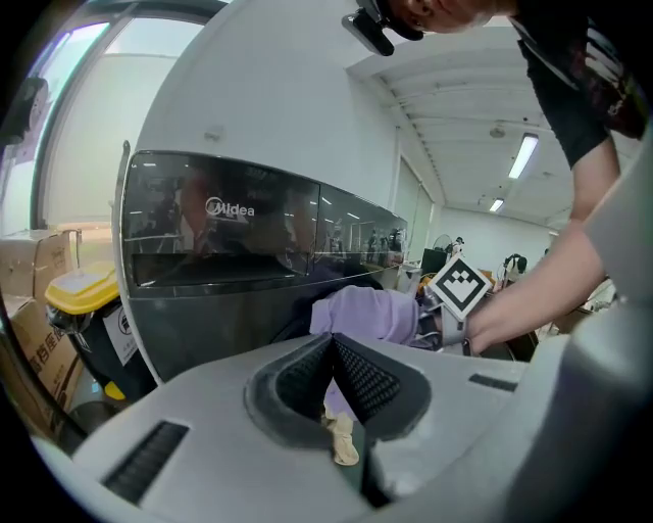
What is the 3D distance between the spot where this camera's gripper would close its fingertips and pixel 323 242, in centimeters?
11.5

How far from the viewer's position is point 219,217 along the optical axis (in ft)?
0.376

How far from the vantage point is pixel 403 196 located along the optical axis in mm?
2492

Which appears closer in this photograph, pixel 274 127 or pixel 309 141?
pixel 274 127

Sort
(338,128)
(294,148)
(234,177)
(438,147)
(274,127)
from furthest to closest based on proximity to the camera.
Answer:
(438,147), (338,128), (294,148), (274,127), (234,177)

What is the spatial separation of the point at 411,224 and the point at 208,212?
3614 mm

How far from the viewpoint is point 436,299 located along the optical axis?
18.9 cm

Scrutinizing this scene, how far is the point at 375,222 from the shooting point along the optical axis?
0.274 metres

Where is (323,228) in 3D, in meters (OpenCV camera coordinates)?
(-0.006, -0.037, 0.192)

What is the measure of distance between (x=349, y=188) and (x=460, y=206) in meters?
4.816

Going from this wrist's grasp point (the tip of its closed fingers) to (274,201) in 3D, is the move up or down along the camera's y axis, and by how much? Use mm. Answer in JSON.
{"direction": "up", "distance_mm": 109}

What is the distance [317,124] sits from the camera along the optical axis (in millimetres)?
909

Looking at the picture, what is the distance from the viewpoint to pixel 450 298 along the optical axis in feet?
0.547

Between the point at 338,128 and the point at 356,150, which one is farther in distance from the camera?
the point at 356,150

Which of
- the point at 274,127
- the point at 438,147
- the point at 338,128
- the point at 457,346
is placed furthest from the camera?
the point at 438,147

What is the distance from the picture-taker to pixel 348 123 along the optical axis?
3.578ft

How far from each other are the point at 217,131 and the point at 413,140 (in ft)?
8.882

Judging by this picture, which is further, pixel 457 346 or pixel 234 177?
pixel 457 346

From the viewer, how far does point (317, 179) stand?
105.3 cm

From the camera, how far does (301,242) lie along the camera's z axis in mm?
174

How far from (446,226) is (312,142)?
16.268ft

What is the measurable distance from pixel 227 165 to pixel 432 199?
529.6 cm

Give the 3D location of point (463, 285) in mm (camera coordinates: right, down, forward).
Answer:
(178, 37, 163)

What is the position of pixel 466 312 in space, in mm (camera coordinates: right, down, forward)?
(177, 70, 151)

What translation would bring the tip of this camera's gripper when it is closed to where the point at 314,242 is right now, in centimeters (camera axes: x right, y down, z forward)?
(-2.5, -7.2, 7.7)

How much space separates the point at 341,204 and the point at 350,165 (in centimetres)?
128.8

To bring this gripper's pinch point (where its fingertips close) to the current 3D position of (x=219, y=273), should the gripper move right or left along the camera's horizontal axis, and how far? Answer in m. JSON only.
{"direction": "left", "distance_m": 0.108}
